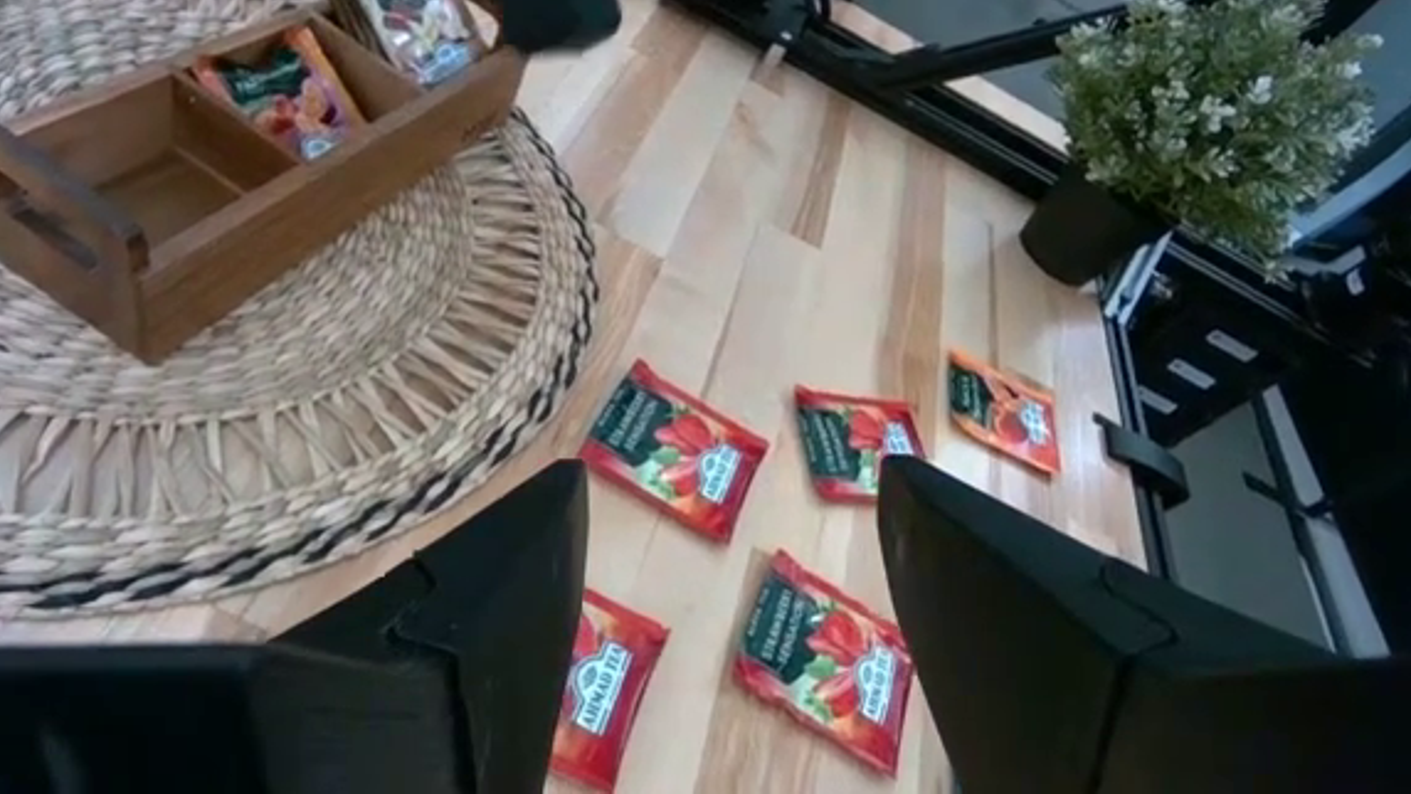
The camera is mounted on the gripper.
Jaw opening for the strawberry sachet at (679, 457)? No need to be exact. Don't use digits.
seventy-five millimetres
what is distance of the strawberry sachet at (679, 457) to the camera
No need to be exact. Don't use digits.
three hundred sixty millimetres
